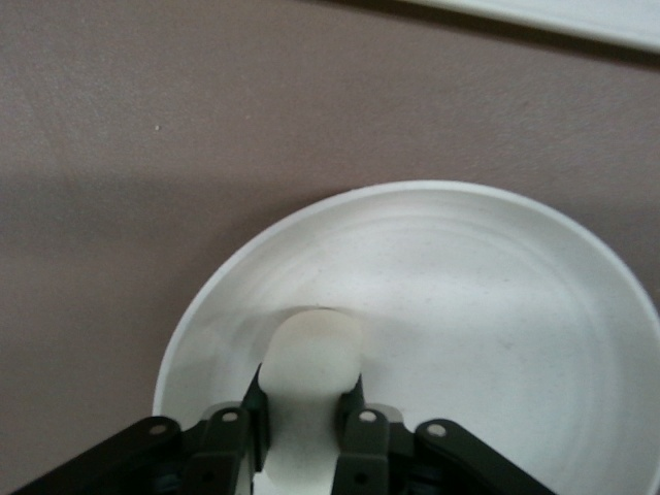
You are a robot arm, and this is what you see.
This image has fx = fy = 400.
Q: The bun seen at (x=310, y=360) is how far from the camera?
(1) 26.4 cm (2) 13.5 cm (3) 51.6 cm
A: 2
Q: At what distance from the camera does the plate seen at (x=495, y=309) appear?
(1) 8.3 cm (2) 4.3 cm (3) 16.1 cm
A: 3
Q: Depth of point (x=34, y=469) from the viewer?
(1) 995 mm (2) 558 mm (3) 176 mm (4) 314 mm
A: 3
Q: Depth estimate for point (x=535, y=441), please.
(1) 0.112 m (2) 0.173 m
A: 2
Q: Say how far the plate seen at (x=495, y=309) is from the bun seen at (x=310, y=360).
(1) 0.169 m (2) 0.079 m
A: 2
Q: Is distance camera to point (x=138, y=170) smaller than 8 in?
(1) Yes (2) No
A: 1
